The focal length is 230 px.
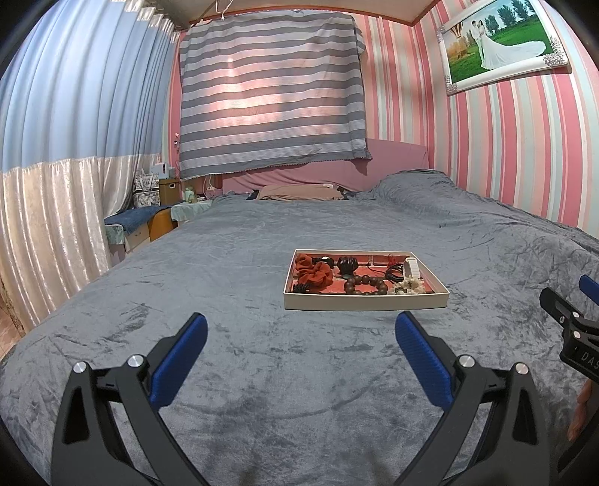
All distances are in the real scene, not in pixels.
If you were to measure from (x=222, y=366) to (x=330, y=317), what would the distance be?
0.20 meters

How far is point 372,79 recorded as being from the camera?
1779 millimetres

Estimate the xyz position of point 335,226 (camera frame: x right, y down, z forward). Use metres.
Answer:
(0.153, -0.081, 0.981)

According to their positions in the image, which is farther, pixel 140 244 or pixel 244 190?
pixel 244 190

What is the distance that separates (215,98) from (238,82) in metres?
0.27

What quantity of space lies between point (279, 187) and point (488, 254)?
5.319 ft

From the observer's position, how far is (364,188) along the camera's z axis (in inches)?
78.44

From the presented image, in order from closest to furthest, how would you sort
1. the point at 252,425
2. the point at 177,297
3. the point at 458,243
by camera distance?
1. the point at 252,425
2. the point at 177,297
3. the point at 458,243

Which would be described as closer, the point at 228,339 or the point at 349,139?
the point at 228,339

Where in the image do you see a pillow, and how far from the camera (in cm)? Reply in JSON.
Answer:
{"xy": [300, 193], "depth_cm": 181.8}

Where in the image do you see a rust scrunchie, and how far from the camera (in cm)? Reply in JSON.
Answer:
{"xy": [313, 275], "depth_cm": 49.2}

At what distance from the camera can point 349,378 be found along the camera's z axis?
0.26 metres

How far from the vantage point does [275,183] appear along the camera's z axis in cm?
198.8

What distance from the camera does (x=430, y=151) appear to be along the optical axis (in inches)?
75.37

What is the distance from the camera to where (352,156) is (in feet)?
6.28

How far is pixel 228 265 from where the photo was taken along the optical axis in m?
0.60

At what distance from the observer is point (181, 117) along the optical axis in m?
1.75

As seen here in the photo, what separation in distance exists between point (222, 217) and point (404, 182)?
4.503 ft

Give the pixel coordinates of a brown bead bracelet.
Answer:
[365,286]

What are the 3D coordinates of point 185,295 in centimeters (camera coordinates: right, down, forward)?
(-24.3, 10.6, 44.2)

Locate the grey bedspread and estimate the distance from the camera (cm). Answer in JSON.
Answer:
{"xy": [262, 374], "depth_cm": 26.5}
